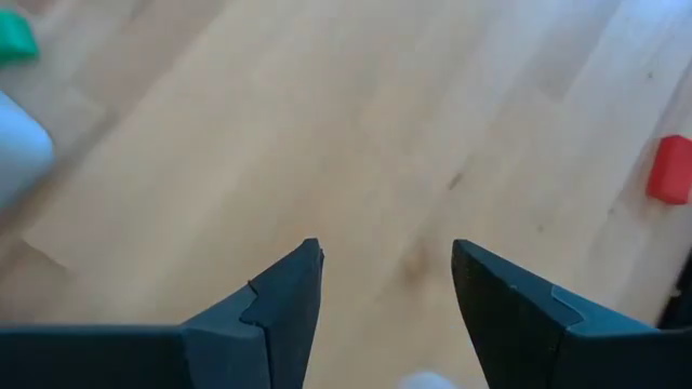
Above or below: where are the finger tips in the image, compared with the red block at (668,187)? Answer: In the image, the finger tips are below the red block at (668,187).
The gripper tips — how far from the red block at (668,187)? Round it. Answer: Around 37 centimeters to the red block at (668,187).
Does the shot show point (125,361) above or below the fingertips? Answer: In the shot, point (125,361) is below the fingertips.
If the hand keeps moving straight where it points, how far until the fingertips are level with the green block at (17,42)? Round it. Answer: 17 centimeters ahead.
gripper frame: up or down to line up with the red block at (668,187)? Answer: In the gripper frame, pointing straight at the red block at (668,187) requires the gripper to move down.
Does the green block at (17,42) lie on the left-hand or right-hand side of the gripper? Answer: Should be left.
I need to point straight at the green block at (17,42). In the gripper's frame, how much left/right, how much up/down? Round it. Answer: The gripper should go 24 centimeters to the left and 7 centimeters up.
